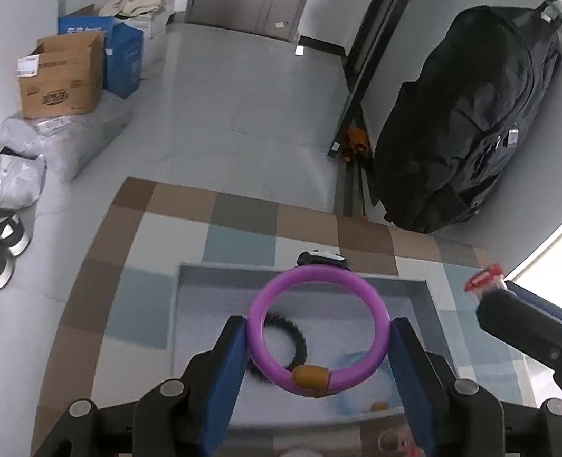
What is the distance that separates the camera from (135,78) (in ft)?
3.793

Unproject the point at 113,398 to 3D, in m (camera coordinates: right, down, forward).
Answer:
(-0.114, 0.108, 0.173)

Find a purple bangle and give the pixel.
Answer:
(265, 308)

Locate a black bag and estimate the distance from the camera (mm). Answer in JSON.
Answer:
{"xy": [466, 118], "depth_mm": 400}

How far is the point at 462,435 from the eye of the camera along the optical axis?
2.14 inches

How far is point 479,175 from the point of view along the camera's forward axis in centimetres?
43.9

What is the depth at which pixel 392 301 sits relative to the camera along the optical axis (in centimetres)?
24.1

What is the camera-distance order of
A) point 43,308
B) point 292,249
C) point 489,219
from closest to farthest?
point 292,249 < point 489,219 < point 43,308

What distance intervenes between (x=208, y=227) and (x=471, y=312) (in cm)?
28.1

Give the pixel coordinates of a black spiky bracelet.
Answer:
(299,343)

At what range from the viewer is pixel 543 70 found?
324 millimetres

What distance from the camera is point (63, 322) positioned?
195 millimetres

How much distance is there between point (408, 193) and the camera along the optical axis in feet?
1.765

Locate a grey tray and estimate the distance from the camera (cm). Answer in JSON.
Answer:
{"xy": [416, 308], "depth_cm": 23.1}

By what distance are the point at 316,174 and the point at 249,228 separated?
824 millimetres

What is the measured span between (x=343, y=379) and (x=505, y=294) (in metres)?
0.072

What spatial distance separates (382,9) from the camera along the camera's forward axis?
62.50 inches

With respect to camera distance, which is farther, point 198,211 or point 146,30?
point 146,30

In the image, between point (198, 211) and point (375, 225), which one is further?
point (375, 225)

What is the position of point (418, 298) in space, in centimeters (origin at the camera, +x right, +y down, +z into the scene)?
(10.6, 5.4, 23.1)

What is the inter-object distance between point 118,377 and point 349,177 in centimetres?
101.0

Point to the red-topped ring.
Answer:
(484,279)
